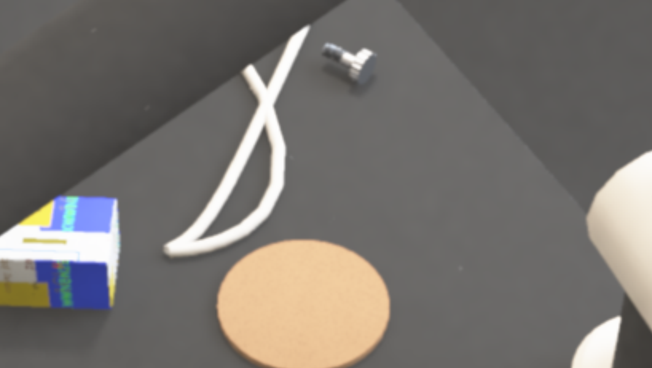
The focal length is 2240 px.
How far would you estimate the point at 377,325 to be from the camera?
113.1 cm

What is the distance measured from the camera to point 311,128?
1232 millimetres

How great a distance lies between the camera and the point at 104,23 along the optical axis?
0.713 m

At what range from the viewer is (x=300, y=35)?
1.274 metres

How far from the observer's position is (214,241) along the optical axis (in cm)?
116.5

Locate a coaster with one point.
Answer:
[303, 308]

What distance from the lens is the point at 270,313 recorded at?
113.6cm

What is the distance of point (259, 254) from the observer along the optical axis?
3.815 ft

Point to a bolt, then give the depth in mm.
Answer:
(353, 62), 1245 mm

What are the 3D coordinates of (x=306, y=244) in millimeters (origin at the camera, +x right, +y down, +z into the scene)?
(-10, 32, 1168)

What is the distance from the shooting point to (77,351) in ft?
3.678

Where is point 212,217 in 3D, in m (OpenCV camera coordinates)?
(-0.060, 0.018, 1.179)
